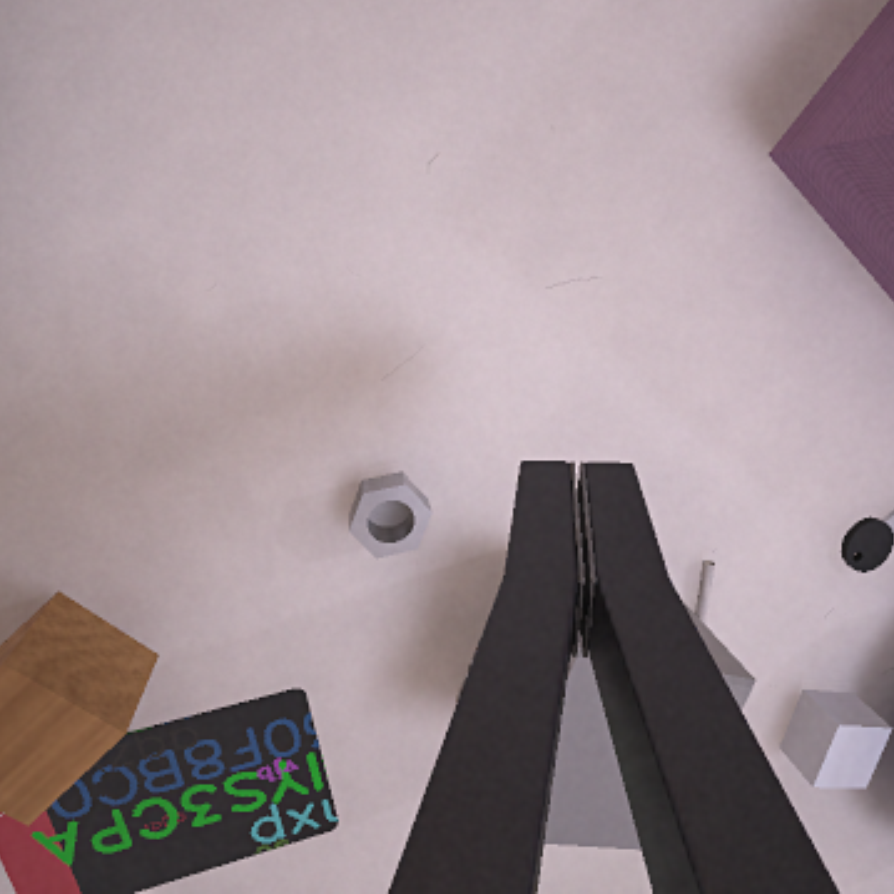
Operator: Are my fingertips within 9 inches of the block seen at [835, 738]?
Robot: yes
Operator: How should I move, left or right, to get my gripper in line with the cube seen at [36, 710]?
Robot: My answer: left.
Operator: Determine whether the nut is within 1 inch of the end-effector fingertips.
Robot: no
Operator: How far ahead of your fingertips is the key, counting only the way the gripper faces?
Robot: 3 inches along the approach axis.
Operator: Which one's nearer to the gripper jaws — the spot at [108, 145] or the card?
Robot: The spot at [108, 145] is nearest.
